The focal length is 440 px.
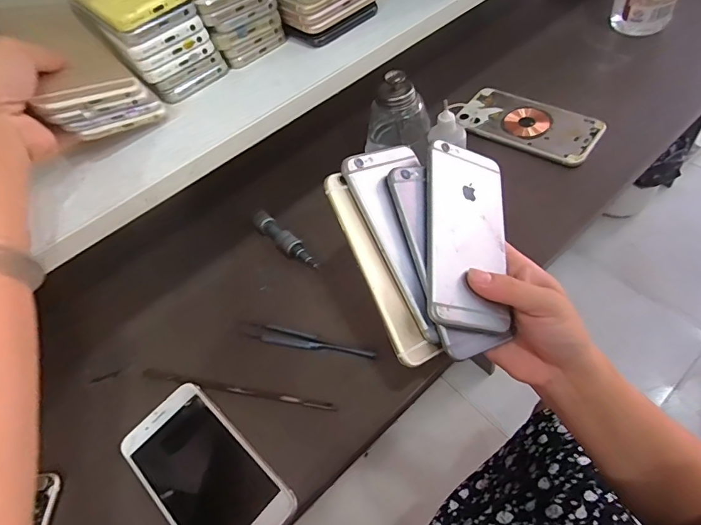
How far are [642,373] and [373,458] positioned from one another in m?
0.753

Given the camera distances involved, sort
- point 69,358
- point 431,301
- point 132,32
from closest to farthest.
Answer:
point 431,301 → point 132,32 → point 69,358

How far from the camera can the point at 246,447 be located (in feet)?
1.061

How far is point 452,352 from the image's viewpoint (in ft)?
0.898

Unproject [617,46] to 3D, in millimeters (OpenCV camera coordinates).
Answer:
(328, -266, 509)

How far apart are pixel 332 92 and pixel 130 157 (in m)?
0.157

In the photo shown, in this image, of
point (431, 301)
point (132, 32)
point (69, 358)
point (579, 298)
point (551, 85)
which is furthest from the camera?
point (579, 298)

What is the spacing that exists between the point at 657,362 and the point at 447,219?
114.3 cm

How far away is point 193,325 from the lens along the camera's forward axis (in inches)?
15.64

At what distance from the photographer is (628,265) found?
126.3 centimetres

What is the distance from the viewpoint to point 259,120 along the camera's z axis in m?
0.330

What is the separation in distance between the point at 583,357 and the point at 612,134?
0.370 m

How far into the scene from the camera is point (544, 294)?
10.84 inches

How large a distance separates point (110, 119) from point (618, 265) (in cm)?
137.0

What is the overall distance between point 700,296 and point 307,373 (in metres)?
1.376

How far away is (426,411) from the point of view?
3.576ft

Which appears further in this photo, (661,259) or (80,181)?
(661,259)

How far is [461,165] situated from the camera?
0.315m

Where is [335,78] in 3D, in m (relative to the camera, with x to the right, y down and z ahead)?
(-0.011, -0.147, 0.354)

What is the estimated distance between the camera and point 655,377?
3.598 ft

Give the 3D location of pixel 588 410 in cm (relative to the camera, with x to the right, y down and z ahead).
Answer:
(17.1, 10.7, 29.9)

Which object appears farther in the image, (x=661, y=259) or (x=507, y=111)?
(x=661, y=259)

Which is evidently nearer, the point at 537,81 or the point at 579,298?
the point at 537,81
